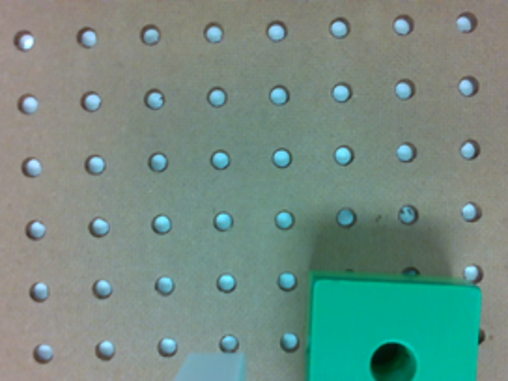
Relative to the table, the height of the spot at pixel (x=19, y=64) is 0 mm.
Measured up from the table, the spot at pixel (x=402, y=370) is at 20 mm.
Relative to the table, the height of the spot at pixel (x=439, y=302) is 31 mm.
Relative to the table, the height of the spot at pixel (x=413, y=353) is 31 mm.
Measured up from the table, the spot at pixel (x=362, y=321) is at 31 mm.
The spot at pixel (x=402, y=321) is 31 mm above the table.
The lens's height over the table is 234 mm.
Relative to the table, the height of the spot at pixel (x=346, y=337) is 31 mm.
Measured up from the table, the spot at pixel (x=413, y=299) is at 31 mm.
